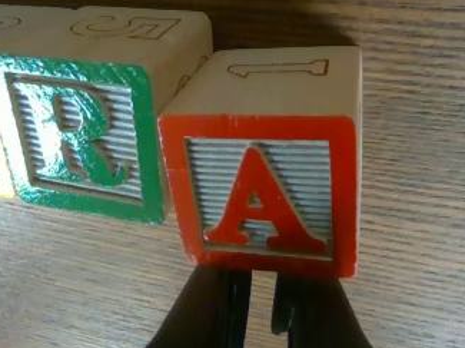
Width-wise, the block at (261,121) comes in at 1.2 in.
